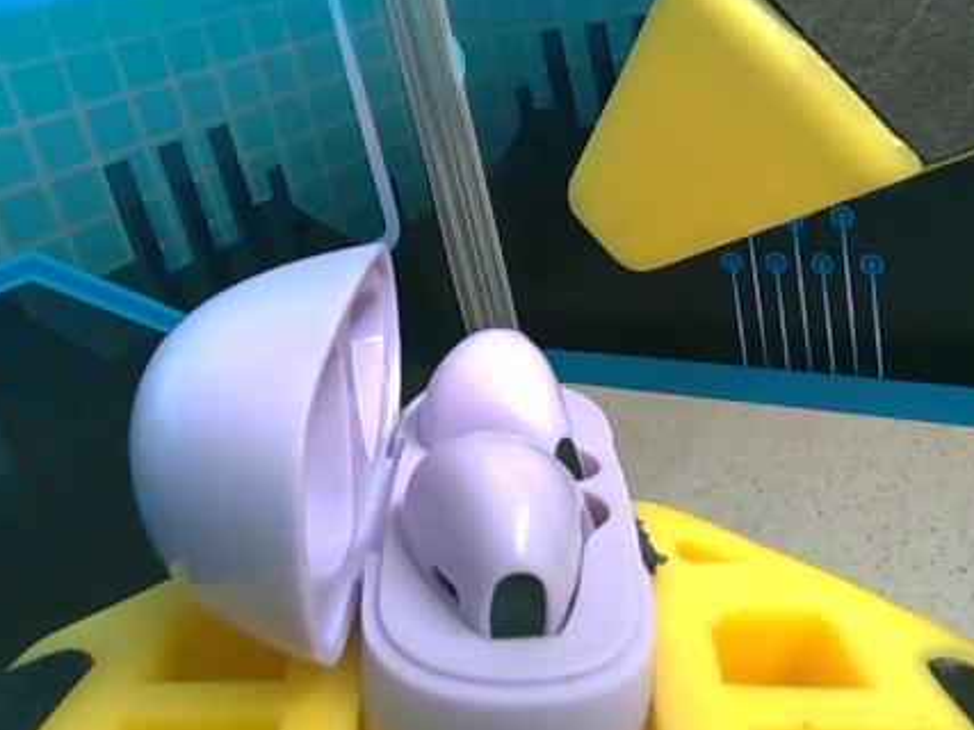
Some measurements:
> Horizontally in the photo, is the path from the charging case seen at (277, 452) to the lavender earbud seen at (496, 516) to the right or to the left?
right
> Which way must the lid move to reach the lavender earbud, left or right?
right
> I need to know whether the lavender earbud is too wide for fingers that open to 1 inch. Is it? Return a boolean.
false
